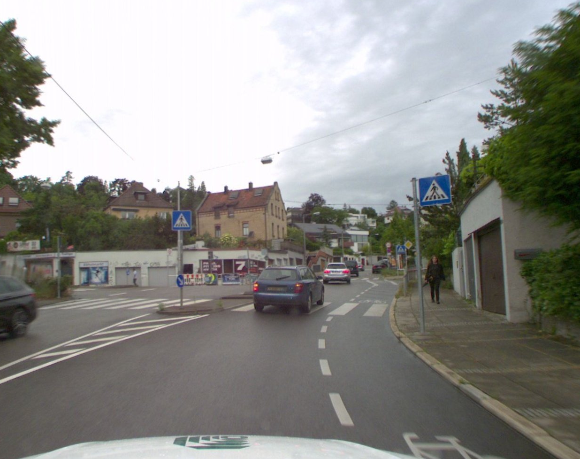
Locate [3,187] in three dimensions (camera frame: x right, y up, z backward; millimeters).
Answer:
(-39217, 5881, -56453)

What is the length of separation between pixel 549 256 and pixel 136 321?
8.99 metres

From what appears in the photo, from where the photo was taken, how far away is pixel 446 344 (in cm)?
844

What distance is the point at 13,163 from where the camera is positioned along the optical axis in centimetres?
1702

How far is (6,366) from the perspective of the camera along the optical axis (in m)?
6.16

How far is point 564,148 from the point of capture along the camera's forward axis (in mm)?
6270

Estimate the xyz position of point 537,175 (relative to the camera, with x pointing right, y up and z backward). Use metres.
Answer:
(3.15, 0.68, -6.83)

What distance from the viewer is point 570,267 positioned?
8.22 meters

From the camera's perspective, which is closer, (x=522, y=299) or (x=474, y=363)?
(x=474, y=363)

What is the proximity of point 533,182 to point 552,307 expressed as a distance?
2623 millimetres

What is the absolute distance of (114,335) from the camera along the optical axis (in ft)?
29.9

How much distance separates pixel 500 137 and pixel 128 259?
124 feet

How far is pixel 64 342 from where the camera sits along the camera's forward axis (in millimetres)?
8320

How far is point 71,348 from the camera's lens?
742 centimetres

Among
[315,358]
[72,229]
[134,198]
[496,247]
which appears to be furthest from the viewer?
[134,198]

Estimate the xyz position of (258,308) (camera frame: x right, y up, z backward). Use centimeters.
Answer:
(-110, -244, -1403)

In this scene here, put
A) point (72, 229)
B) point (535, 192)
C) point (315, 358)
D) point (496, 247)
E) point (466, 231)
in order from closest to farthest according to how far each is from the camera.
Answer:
point (535, 192) → point (315, 358) → point (496, 247) → point (466, 231) → point (72, 229)

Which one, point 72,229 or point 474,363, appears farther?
point 72,229

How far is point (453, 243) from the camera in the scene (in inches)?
800

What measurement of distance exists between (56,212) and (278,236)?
35.5m

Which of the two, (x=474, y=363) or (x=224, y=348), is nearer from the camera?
(x=474, y=363)

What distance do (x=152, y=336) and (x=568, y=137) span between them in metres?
7.50

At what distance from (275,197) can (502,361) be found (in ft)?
221
